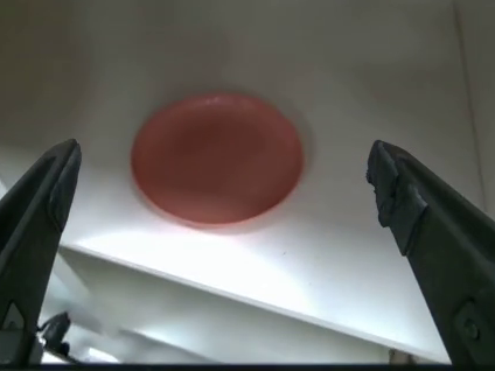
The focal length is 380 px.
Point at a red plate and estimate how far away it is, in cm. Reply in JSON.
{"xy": [218, 148], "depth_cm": 36.6}
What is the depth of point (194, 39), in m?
0.482
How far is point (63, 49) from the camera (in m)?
0.494
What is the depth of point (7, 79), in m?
0.475
